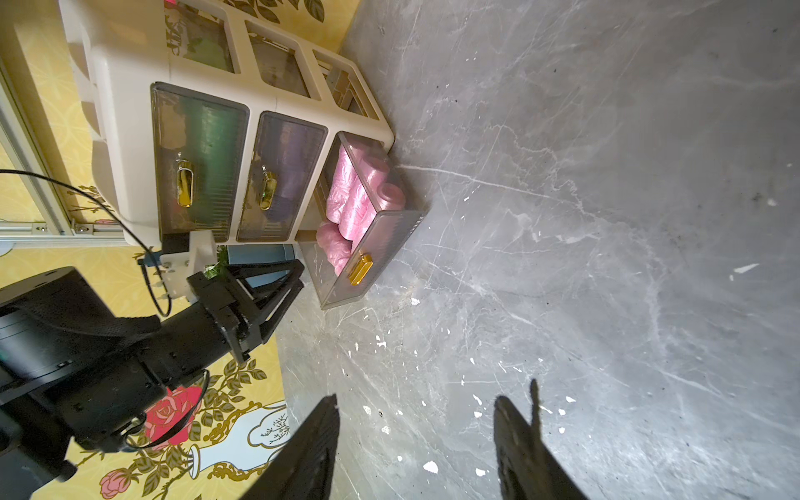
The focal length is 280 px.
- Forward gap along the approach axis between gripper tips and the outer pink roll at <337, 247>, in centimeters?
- 26.7 cm
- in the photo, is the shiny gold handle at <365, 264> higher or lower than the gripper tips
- higher
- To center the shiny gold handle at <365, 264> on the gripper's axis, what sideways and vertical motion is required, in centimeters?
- 5.0 cm left and 7.0 cm down
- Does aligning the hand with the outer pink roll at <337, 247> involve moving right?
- no
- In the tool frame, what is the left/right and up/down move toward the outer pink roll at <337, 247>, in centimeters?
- 9.3 cm left and 7.2 cm down
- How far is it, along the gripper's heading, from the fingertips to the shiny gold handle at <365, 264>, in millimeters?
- 221 mm
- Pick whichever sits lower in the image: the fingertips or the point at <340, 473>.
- the point at <340, 473>
